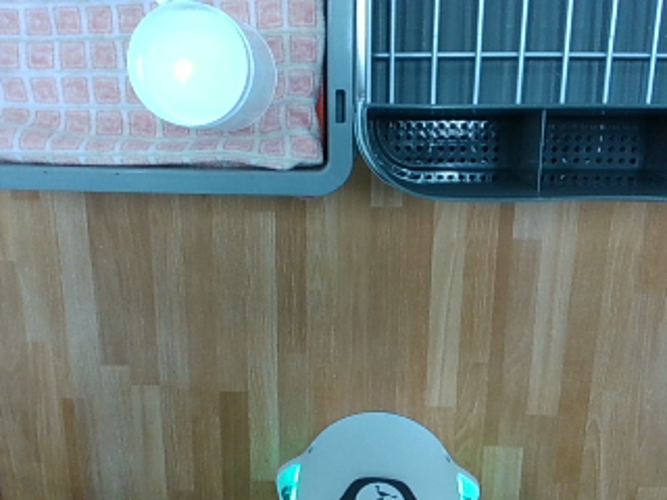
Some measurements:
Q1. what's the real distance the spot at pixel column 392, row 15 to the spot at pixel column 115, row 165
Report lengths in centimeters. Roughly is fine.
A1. 22

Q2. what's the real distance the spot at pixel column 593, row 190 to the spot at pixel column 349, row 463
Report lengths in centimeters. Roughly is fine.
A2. 29

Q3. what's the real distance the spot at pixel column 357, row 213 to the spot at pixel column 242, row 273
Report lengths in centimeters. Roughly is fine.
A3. 11

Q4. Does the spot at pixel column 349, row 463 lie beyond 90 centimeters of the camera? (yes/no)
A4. No.

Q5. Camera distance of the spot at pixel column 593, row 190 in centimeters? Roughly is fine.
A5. 41

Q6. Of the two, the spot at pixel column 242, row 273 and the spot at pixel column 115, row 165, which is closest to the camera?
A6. spot at pixel column 115, row 165

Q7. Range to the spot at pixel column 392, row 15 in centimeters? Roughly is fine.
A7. 45

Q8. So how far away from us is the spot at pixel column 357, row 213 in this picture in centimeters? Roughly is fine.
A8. 54

